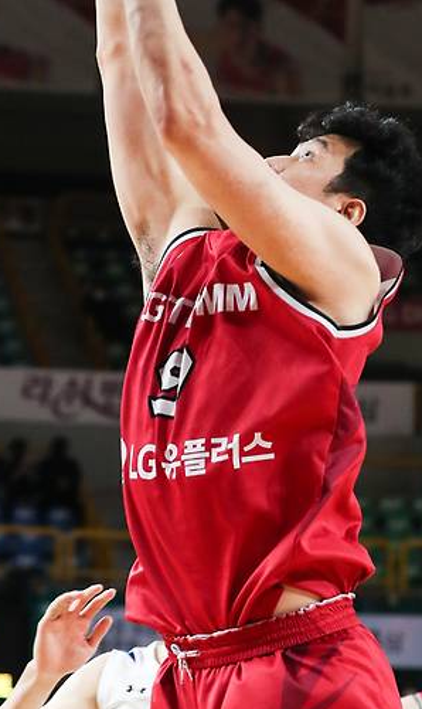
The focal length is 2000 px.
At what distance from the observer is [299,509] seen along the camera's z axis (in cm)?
321

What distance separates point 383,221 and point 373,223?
2cm

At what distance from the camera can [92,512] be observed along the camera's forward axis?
20.8 metres

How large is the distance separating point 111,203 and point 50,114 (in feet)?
5.33

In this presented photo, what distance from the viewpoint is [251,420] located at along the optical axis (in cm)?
321

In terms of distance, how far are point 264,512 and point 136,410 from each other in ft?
1.03

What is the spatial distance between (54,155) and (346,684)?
24.7 metres

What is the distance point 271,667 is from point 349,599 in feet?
0.73

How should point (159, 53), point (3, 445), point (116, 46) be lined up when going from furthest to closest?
point (3, 445) > point (116, 46) > point (159, 53)

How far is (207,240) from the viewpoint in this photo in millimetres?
3423

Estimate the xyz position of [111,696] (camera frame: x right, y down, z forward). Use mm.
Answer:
(-243, 834, 4887)

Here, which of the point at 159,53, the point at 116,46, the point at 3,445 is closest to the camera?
the point at 159,53

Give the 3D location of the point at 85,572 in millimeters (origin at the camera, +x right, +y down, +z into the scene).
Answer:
(-1166, 2024, 18661)

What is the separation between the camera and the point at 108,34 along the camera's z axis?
3.70 m

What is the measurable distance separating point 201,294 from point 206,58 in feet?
69.5

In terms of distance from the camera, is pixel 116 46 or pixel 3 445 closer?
pixel 116 46

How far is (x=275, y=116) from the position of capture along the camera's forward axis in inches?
1083

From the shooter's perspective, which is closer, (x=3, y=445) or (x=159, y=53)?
(x=159, y=53)

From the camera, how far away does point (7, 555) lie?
61.2 feet

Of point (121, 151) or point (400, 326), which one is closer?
point (121, 151)

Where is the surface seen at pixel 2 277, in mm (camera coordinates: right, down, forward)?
(-2555, -945, 24507)

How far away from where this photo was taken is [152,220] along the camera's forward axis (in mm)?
3566

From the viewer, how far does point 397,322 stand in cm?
2435
